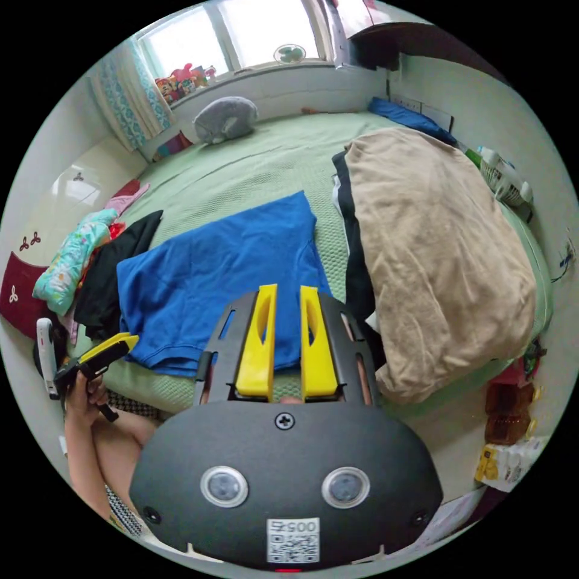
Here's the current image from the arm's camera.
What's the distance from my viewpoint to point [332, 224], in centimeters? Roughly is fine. ~30 cm.
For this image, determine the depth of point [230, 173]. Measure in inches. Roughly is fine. ~19 in.
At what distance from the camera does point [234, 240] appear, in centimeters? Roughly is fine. ~32 cm.
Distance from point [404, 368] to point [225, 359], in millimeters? ~150 mm.
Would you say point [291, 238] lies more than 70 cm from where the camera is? Nope.
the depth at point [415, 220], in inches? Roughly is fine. ~5 in.
